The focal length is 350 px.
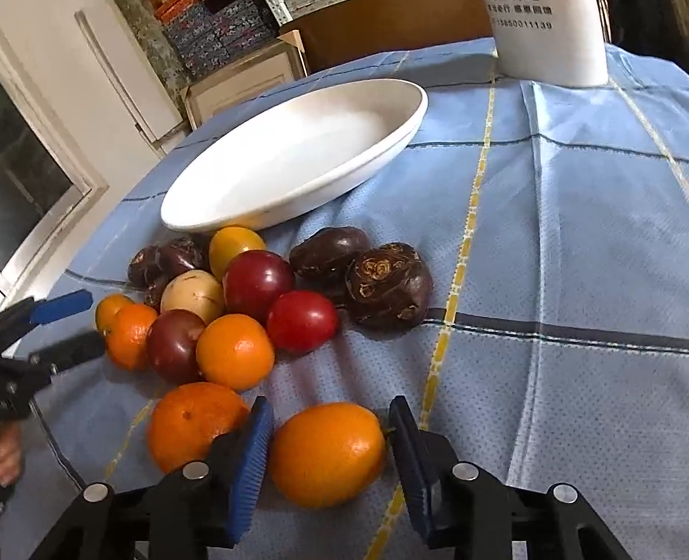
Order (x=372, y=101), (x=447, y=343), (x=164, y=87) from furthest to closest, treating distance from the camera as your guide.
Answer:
(x=164, y=87) > (x=372, y=101) > (x=447, y=343)

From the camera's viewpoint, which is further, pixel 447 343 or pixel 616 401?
pixel 447 343

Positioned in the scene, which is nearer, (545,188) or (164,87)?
(545,188)

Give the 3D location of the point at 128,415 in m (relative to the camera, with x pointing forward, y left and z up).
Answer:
(0.173, 0.135, -0.081)

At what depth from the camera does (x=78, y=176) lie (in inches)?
43.04

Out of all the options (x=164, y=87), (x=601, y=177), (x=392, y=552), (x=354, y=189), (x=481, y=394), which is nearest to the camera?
(x=392, y=552)

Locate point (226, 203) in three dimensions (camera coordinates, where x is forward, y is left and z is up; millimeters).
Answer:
(297, 106, 71)

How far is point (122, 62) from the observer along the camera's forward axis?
1.06 meters

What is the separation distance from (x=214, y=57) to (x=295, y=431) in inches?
66.16

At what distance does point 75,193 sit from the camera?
3.627ft

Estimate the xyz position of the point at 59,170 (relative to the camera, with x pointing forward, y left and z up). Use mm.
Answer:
(1029, 1175, 505)

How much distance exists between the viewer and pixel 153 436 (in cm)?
10.8

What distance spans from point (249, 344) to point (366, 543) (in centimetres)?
9.1

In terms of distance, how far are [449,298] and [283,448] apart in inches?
3.80

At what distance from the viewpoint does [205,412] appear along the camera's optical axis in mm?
111

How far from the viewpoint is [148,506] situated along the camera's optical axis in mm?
58

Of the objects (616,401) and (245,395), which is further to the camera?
(245,395)

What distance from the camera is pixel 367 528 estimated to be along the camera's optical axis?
0.313 feet

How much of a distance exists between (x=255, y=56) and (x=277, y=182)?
3.887ft

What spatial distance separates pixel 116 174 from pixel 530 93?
1.48 m

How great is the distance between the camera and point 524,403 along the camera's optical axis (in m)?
0.11

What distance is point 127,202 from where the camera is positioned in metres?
0.51

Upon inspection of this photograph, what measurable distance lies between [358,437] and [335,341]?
0.209 ft
